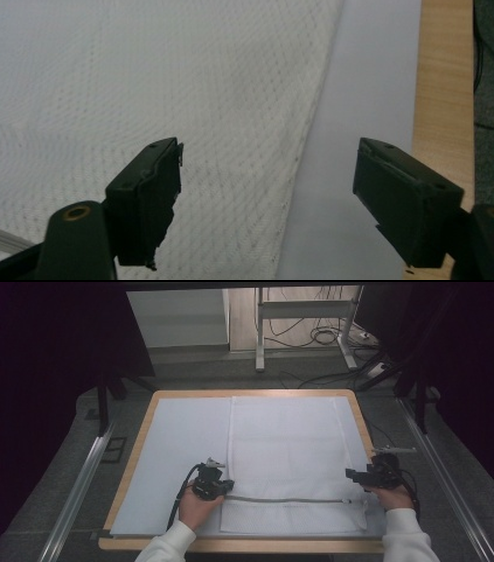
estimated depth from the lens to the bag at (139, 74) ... 20 cm
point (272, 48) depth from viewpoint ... 20 cm
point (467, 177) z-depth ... 16 cm
